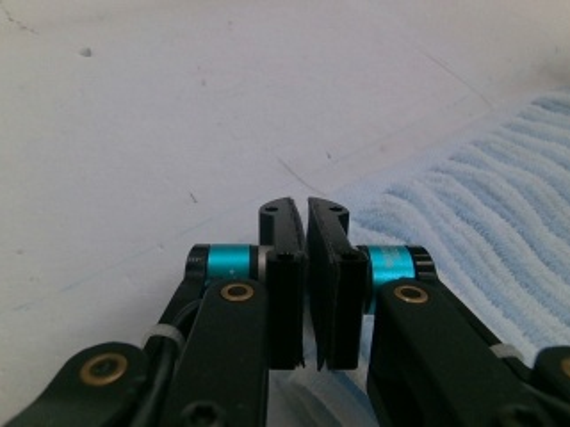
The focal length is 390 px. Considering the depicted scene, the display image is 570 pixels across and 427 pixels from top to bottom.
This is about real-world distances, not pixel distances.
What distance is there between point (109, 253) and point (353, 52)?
0.187 metres

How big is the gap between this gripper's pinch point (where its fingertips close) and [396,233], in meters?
0.053

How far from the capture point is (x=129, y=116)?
0.537 feet

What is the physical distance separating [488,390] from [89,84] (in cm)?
18.4

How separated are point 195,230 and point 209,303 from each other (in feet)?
0.242

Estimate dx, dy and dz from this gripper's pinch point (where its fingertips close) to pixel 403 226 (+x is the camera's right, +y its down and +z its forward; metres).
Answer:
(0.043, -0.002, 0.040)

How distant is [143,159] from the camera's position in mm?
152

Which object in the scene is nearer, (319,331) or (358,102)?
(319,331)

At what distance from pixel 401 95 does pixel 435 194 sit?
0.076m

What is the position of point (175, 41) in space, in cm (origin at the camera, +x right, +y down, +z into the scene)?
(-5.9, -9.2, 20.4)

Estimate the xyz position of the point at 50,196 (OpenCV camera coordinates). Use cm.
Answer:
(-8.3, -0.6, 13.2)

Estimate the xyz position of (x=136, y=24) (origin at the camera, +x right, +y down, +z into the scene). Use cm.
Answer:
(-8.1, -10.4, 20.6)

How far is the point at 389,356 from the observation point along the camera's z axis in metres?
0.070

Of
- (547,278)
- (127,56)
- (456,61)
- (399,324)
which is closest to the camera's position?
(399,324)

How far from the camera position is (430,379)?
0.178 ft

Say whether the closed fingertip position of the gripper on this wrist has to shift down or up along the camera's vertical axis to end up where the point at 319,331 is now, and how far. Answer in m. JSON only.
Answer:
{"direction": "down", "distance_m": 0.020}

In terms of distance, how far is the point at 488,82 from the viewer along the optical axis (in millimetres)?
252

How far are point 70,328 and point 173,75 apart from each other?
0.129 metres

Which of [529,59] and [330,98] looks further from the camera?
[529,59]

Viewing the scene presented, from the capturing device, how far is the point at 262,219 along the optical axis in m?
0.104

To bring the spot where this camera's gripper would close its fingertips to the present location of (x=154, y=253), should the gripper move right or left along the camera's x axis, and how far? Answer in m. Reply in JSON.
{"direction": "left", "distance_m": 0.047}

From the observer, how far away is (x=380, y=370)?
7.5 centimetres

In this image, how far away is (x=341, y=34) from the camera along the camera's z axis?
0.247m

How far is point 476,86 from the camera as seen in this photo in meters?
0.245

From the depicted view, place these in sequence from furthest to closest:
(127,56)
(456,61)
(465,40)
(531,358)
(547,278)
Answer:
(465,40)
(456,61)
(127,56)
(547,278)
(531,358)

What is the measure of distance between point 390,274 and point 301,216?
0.067 meters

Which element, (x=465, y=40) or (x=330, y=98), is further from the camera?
(x=465, y=40)
